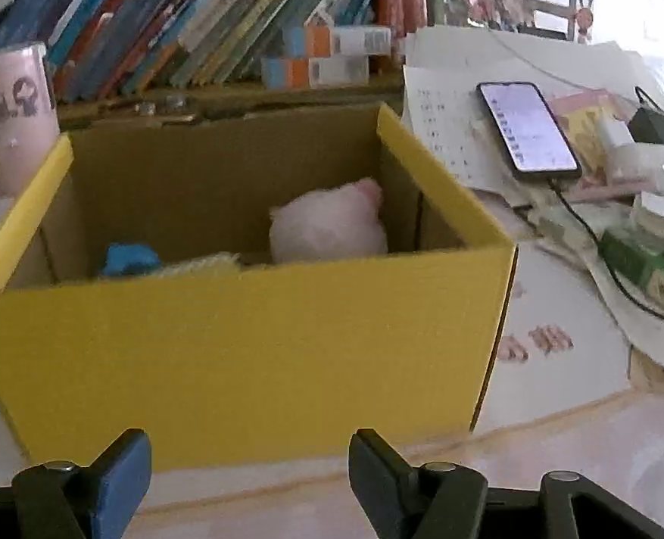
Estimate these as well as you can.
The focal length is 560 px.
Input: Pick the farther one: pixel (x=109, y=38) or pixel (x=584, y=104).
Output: pixel (x=109, y=38)
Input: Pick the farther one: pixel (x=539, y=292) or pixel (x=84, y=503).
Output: pixel (x=539, y=292)
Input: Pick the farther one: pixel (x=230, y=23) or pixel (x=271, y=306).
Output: pixel (x=230, y=23)
